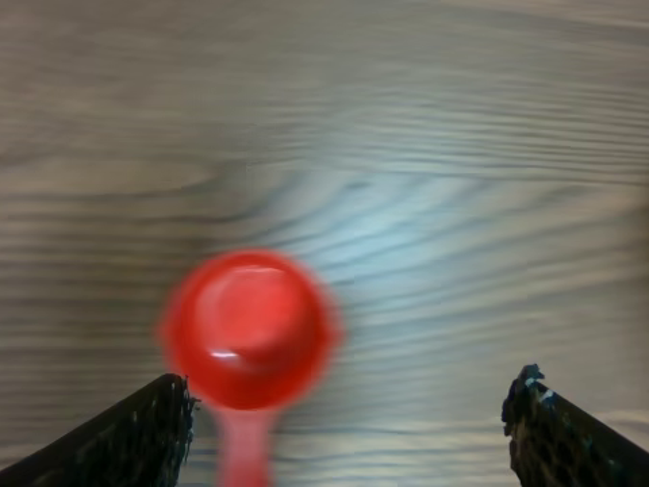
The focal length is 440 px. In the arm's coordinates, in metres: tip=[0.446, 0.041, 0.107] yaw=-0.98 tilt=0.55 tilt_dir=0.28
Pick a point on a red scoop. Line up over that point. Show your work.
Red scoop: at (250, 323)
Where the gripper would land: (315, 340)
Gap right in the picture ≈ -0.026 m
Gap up in the picture ≈ 0.006 m
Picture right, in the arm's axes = (cos(yaw), sin(yaw)) = (cos(-0.98), sin(-0.98)) = (0.557, -0.830)
Picture up, in the arm's axes = (-sin(yaw), cos(yaw)) = (0.830, 0.557)
Move = gap right × picture right + gap up × picture up = -0.026 × (0.557, -0.830) + 0.006 × (0.830, 0.557) = (-0.010, 0.025) m
Goal = tip + move = (0.446, 0.041) + (-0.010, 0.025) = (0.436, 0.066) m
Distance to move = √((-0.010)² + 0.025²) = 0.027 m
Lined up before moving (within 0.02 m)? 0.027 ≥ 0.02, so no
